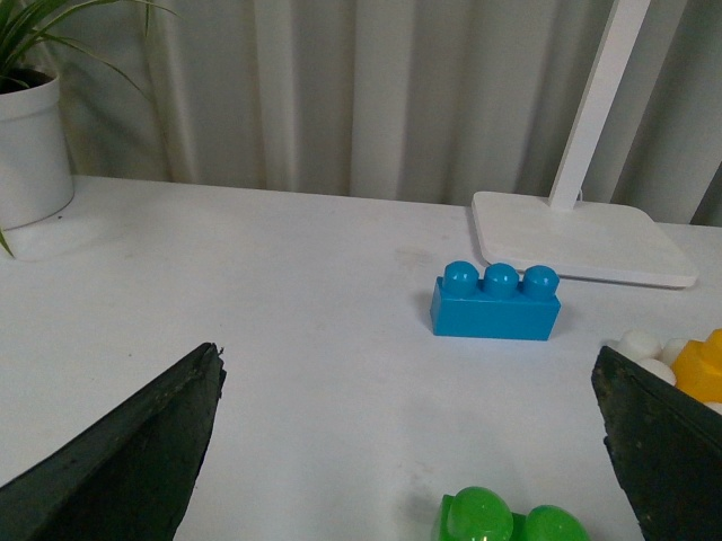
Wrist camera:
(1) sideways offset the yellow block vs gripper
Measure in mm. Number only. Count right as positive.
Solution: +216
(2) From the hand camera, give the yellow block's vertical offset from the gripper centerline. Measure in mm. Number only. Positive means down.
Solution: +134
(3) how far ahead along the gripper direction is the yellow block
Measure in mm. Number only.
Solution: 150
